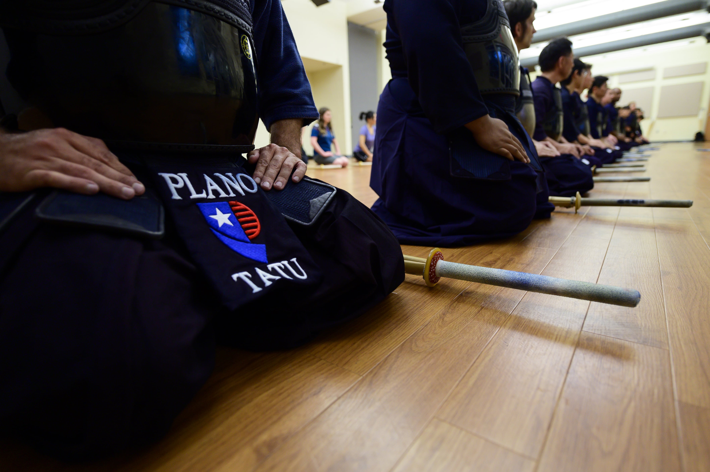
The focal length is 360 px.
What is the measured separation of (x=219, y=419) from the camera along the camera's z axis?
0.50 metres

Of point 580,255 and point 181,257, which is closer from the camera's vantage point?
point 181,257

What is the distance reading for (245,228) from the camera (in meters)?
0.62

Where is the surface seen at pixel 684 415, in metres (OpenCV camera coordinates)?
(0.44, 0.24, 0.48)

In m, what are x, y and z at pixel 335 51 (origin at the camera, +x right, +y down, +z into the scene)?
(-0.44, -4.13, 8.02)

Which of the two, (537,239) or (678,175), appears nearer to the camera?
(537,239)

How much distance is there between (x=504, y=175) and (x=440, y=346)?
82cm

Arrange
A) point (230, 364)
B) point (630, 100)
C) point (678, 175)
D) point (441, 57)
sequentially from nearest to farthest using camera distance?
1. point (230, 364)
2. point (441, 57)
3. point (678, 175)
4. point (630, 100)

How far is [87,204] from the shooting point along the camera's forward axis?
1.59 feet

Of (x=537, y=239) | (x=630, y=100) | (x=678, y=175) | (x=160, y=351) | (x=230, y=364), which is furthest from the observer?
(x=630, y=100)

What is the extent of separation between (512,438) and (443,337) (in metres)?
0.25

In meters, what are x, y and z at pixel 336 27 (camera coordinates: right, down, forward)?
(-0.42, -4.65, 8.00)

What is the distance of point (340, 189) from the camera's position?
80 cm

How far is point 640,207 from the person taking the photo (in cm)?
189

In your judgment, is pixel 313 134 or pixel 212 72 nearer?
pixel 212 72

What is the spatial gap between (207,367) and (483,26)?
4.51 feet

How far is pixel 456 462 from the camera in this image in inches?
16.6

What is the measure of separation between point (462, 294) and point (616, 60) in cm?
1576

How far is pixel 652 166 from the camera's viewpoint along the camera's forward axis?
4.20 m

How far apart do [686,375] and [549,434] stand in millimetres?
293

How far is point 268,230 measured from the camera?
649mm

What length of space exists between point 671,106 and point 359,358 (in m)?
16.8

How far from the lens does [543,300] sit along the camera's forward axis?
83 cm
